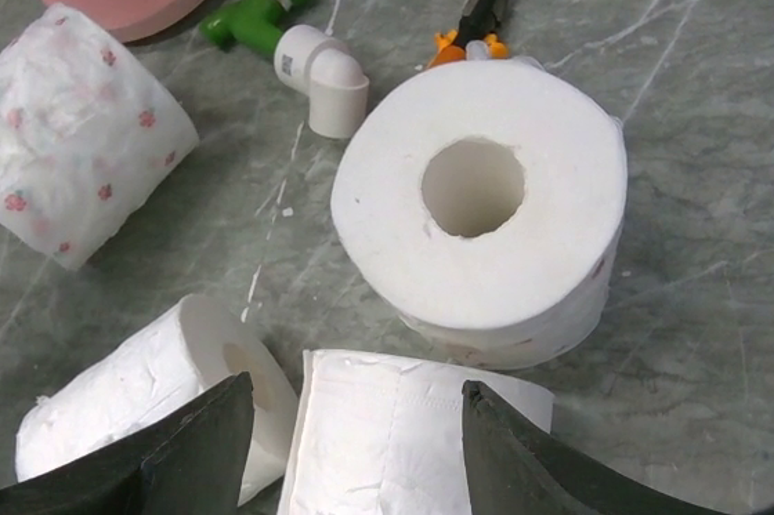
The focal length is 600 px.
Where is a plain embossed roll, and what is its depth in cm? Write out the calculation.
Pixel: (480, 184)
Opposite edges: (335, 182), (616, 237)
Apparent span = √((616 - 335)² + (237 - 182)²) = 286 px
Physical span ≈ 10.8 cm
Distance from the camera = focal length · physical span / apparent span = 600 · 10.8 / 286 = 22.7 cm
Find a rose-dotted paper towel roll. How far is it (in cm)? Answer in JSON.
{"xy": [65, 124], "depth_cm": 31.8}
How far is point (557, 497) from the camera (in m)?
0.076
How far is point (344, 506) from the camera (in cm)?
21.8
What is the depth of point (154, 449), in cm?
9.5
